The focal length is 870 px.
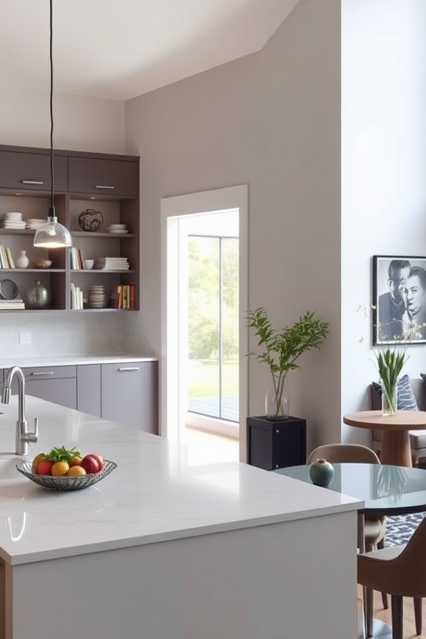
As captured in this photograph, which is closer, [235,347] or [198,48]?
[198,48]

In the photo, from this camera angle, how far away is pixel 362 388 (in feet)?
20.5

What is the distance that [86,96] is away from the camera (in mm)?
8407

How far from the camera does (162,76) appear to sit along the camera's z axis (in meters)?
7.78

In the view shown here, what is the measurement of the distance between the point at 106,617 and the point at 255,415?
4744mm

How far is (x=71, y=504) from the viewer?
2510mm

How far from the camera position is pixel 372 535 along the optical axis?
3.59 metres

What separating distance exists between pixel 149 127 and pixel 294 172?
226 cm

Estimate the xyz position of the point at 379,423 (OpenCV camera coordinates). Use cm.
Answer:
(106, 66, 553)

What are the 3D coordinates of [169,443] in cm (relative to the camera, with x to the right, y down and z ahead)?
(-17, 49, 347)

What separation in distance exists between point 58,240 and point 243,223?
3.41 metres

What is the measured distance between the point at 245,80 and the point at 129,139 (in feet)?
6.47

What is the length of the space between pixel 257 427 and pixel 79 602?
425 cm

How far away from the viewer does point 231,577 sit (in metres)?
2.35

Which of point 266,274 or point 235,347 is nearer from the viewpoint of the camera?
point 266,274

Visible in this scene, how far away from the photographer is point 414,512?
303 centimetres

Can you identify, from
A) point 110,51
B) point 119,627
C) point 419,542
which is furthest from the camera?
point 110,51

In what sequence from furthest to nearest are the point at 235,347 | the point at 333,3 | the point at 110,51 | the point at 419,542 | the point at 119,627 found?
the point at 235,347 > the point at 110,51 > the point at 333,3 > the point at 419,542 > the point at 119,627

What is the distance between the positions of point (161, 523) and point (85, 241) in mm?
6379

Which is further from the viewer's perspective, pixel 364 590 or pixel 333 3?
pixel 333 3

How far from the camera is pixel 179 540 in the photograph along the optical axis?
7.42ft

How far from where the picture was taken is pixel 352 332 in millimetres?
6197

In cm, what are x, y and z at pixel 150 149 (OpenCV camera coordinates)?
(-59, -160, 819)
